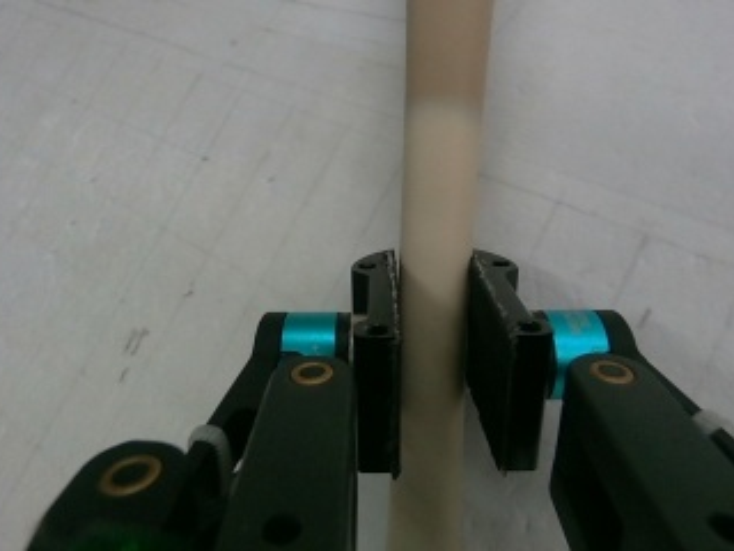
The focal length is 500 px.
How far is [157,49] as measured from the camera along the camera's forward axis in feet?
0.553

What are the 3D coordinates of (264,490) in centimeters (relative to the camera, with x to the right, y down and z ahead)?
(-1.0, 2.1, 4.9)

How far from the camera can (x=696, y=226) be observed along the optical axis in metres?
0.100

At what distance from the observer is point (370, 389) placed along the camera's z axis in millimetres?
73

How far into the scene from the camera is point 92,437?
138mm

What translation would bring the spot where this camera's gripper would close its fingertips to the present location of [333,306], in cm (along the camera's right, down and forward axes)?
(-2.0, 0.1, 1.1)

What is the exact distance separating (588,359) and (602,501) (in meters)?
0.018

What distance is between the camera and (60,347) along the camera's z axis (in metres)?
0.150

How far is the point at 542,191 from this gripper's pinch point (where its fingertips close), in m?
0.038

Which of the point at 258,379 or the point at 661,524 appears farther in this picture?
the point at 258,379

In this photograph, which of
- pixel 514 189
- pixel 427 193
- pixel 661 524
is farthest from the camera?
pixel 514 189

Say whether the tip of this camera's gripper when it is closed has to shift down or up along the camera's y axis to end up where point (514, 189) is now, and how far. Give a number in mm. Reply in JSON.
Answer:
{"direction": "up", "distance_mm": 26}

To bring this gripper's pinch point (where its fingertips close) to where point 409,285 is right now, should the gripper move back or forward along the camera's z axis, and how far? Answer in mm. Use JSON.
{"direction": "back", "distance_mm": 20}

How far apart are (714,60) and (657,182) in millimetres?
31

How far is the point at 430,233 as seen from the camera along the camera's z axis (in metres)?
0.089

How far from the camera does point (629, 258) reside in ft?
0.338

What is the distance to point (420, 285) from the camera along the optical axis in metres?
0.090

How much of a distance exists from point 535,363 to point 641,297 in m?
0.045

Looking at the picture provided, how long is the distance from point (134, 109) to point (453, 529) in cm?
15.6

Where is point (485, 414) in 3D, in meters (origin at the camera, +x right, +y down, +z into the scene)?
(0.020, 0.023, 0.082)

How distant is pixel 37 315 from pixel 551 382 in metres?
0.154

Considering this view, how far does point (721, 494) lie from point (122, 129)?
178mm

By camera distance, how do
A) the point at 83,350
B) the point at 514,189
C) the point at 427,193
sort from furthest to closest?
the point at 83,350 > the point at 514,189 > the point at 427,193

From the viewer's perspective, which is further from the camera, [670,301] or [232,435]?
[670,301]

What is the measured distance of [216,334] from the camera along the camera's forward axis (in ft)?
0.435

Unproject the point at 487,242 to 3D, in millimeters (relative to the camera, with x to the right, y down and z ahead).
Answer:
(28, -8, 114)

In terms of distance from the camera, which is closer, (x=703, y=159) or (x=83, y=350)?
(x=703, y=159)
